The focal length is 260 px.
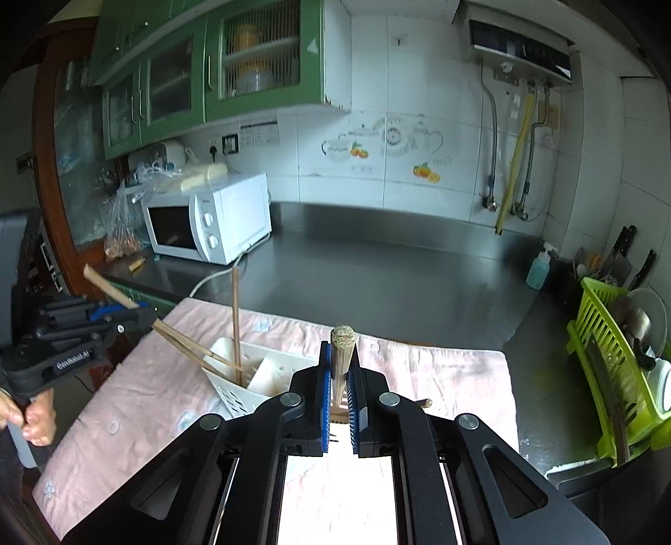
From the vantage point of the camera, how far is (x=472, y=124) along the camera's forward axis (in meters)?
0.653

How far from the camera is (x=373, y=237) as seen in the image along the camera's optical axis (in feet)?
3.172

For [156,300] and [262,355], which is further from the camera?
[156,300]

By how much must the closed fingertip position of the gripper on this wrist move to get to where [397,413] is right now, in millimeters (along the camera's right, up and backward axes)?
(18, -3, 58)

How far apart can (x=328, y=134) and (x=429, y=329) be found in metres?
0.735

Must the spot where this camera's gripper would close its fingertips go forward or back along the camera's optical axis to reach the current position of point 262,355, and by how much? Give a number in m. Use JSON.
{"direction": "forward", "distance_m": 0.183}

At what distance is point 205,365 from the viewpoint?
0.268m

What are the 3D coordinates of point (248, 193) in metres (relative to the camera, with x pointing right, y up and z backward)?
(-0.293, 0.314, -0.811)

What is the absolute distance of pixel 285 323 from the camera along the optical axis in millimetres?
554

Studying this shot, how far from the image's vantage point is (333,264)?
2.633 feet

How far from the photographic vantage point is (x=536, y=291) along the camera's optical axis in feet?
2.236

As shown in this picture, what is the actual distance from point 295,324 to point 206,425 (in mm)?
493

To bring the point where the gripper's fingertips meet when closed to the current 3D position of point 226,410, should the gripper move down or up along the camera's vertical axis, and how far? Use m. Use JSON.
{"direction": "down", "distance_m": 0.172}

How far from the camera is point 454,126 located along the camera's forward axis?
68.0 cm

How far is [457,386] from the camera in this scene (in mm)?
402

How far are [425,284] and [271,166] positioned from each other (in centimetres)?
73.2

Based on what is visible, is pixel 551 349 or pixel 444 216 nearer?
pixel 551 349

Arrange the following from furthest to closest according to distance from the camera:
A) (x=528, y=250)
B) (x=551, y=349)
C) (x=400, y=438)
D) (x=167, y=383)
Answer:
(x=528, y=250)
(x=551, y=349)
(x=167, y=383)
(x=400, y=438)

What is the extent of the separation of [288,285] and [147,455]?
54.5cm

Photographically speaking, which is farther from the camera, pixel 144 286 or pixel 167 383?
pixel 144 286

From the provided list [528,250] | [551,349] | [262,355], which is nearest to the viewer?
[262,355]

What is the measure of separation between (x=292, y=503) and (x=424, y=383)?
296 millimetres

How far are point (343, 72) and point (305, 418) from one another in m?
0.859

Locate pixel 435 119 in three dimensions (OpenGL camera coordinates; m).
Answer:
(0.339, 0.557, -0.688)

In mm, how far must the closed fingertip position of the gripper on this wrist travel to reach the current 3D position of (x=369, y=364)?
353

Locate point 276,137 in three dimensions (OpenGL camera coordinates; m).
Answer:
(-0.226, 0.572, -0.864)

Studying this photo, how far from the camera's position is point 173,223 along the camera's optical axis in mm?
764
